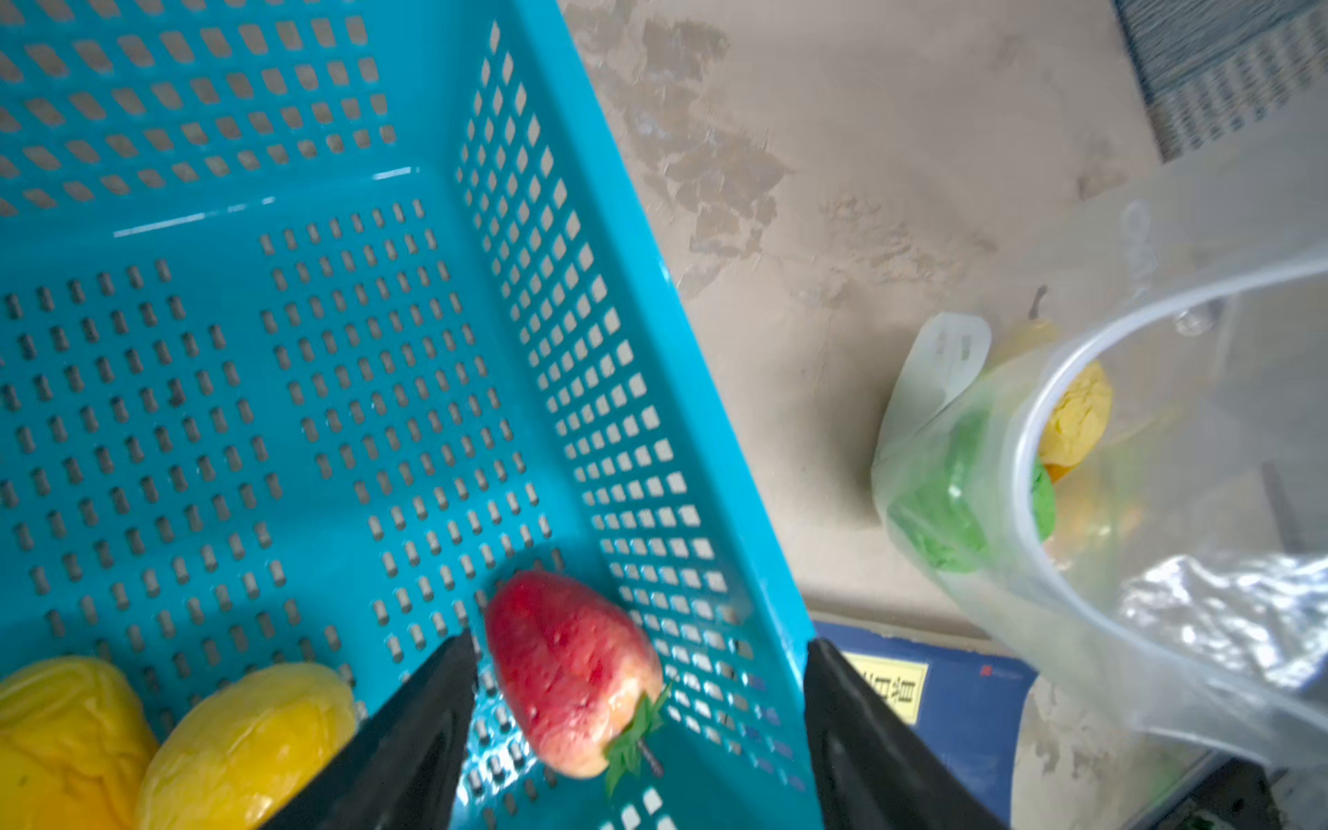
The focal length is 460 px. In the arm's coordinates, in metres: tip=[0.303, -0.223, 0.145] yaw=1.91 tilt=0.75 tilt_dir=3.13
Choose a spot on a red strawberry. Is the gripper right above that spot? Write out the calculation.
Red strawberry: pixel (572, 672)
Spot straight below the gripper: (557, 592)
Offset right in the image ≈ 0.004 m
Offset up in the image ≈ -0.025 m
Image right, in the arm's axes = (cos(yaw), sin(yaw)) = (cos(1.91), sin(1.91)) = (-0.333, 0.943)
Image up, in the arm's axes = (-sin(yaw), cos(yaw)) = (-0.943, -0.333)
Move = offset right × image right + offset up × image up = 0.004 × (-0.333, 0.943) + (-0.025) × (-0.943, -0.333) = (0.022, 0.012) m
Goal = tip + move = (0.303, -0.223) + (0.022, 0.012) = (0.325, -0.211) m
Length of the move = √(0.022² + 0.012²) = 0.025 m
Lined up (within 0.02 m)? 0.025 ≥ 0.02, so no
